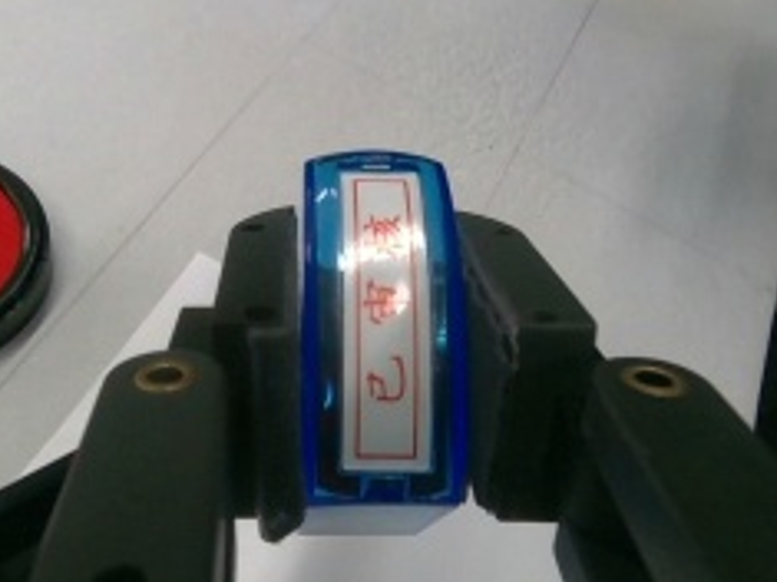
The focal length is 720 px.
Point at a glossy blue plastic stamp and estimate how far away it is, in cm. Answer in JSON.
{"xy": [381, 252], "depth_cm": 9.8}
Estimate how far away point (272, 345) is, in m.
0.08
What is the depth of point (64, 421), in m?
0.19
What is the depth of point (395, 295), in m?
0.10
